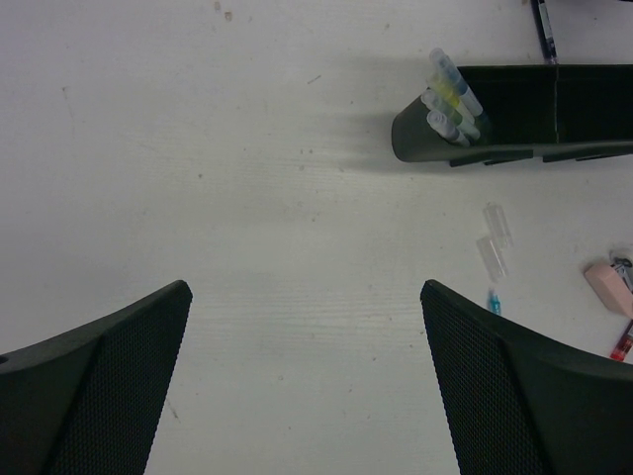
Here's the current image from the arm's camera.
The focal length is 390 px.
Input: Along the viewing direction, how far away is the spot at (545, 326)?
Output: 37.2 cm
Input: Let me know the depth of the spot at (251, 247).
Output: 33.2 cm
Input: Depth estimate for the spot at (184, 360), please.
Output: 33.4 cm
